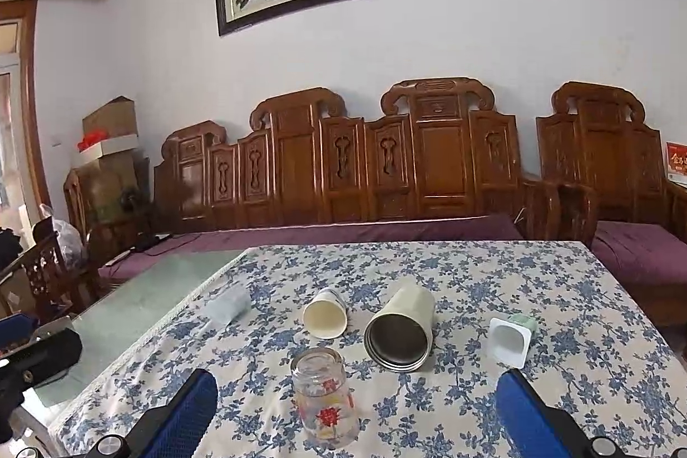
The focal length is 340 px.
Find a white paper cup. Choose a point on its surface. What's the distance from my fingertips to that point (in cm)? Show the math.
Where the fingertips would meet: pixel (359, 372), depth: about 12.9 cm
White paper cup: pixel (325, 318), depth: about 55.3 cm
Ahead = object depth - fingertip depth = 55.3 - 12.9 = 42.4 cm
Right of the fingertips: about -5.1 cm
Down from the fingertips: about 3.0 cm
Distance = sqrt(ahead^2 + right^2 + down^2) = sqrt(42.4^2 + (-5.1)^2 + 3.0^2) = 42.8 cm
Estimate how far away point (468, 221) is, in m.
1.374
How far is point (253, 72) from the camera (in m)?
1.558
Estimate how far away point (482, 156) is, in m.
1.385
